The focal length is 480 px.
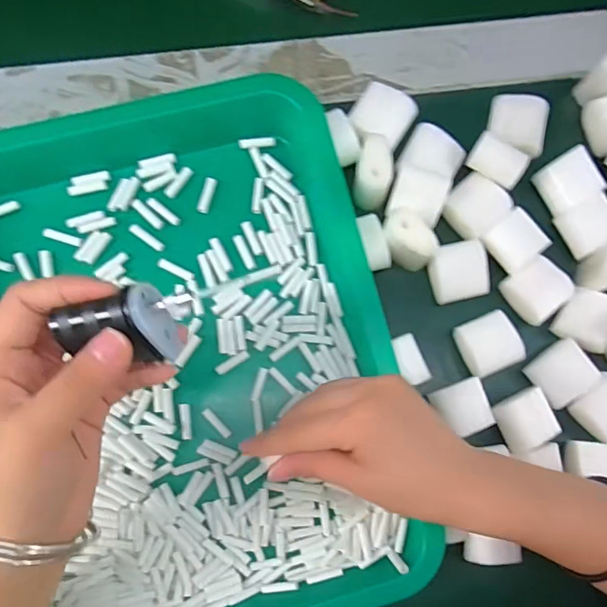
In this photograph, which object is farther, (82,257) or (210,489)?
(82,257)

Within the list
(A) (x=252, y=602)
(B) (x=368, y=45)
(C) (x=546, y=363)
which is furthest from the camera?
(B) (x=368, y=45)

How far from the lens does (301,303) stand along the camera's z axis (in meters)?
0.32

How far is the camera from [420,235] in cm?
30.8

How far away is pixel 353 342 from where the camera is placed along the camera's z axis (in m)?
0.31

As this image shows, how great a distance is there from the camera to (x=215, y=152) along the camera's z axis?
346 millimetres

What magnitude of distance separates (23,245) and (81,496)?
183 mm

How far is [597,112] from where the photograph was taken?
13.40 inches

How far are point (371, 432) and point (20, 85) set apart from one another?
0.33 meters

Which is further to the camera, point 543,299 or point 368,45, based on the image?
point 368,45

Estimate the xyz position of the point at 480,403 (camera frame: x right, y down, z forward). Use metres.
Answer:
(0.114, 0.066, 0.296)

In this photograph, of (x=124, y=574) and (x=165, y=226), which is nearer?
(x=124, y=574)

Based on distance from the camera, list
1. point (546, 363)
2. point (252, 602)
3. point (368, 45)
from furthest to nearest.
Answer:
1. point (368, 45)
2. point (546, 363)
3. point (252, 602)

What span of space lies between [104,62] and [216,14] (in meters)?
0.21

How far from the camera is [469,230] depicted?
0.33m

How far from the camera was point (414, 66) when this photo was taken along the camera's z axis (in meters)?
0.37

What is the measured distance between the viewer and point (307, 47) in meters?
0.37

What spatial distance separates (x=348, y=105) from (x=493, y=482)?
0.25 metres

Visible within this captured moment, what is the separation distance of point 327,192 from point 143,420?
0.608 ft

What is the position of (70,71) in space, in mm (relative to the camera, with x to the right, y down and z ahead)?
(-155, -150, 369)

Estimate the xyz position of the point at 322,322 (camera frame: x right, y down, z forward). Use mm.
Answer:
(14, 16, 319)

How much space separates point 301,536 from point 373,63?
12.93 inches

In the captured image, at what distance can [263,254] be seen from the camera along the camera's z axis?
1.082 ft
